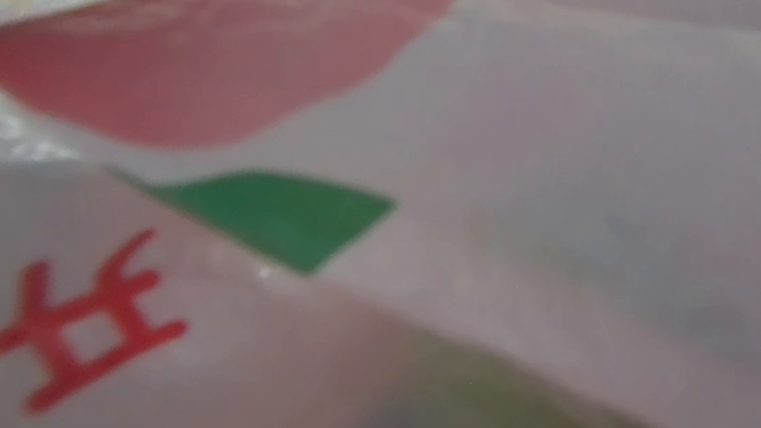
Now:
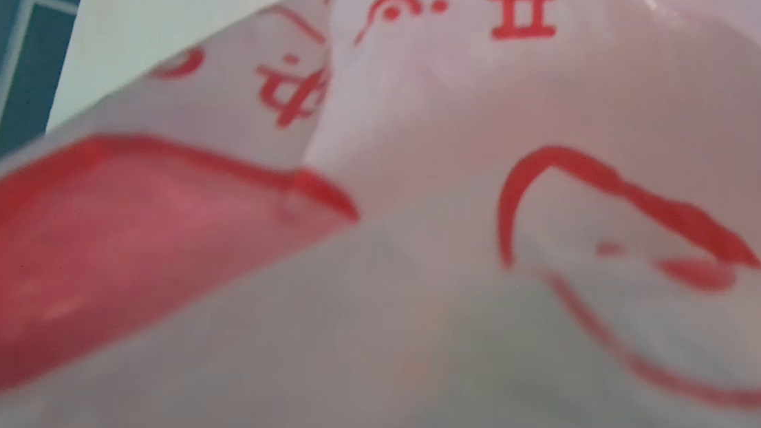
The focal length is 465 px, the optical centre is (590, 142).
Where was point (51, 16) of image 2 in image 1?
out of view
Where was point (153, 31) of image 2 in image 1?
out of view
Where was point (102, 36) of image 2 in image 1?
out of view
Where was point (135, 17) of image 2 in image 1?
out of view
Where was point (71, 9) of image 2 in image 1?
out of view
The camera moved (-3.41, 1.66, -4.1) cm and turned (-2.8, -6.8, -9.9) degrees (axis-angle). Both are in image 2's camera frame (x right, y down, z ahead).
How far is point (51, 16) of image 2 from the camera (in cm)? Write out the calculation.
Match in image 1: out of view, so can't triangulate
Estimated depth ≈ 35.9 cm
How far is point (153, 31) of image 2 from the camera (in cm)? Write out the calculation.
Match in image 1: out of view, so can't triangulate
Estimated depth ≈ 30.6 cm
